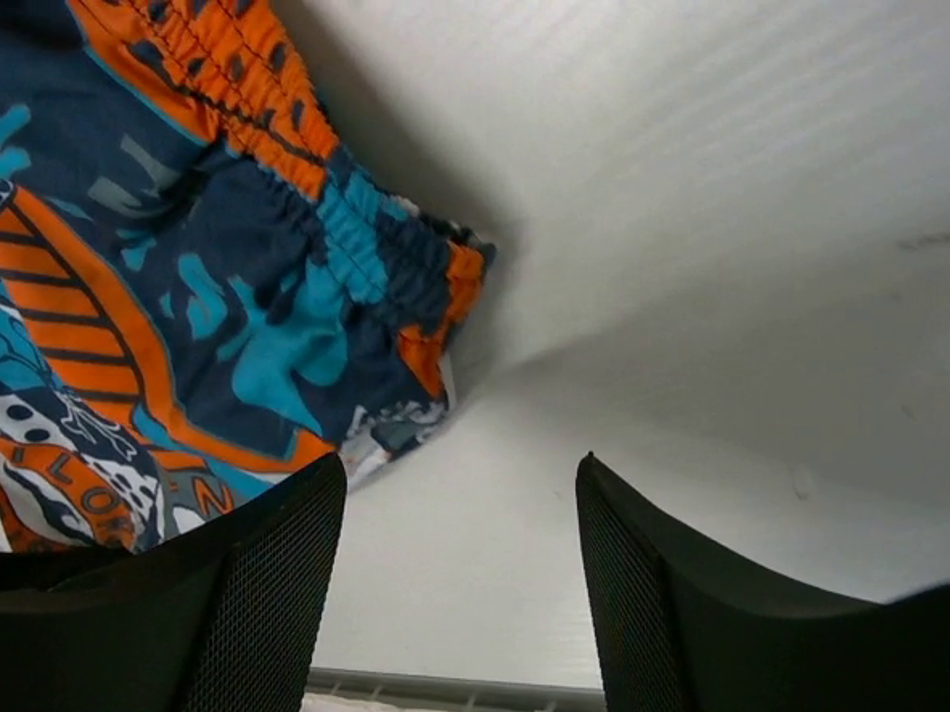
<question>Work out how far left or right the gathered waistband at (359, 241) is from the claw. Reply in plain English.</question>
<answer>Estimate: 2.1 cm left.</answer>
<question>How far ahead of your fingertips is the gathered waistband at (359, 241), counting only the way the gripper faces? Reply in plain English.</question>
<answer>Still 3.0 cm.</answer>
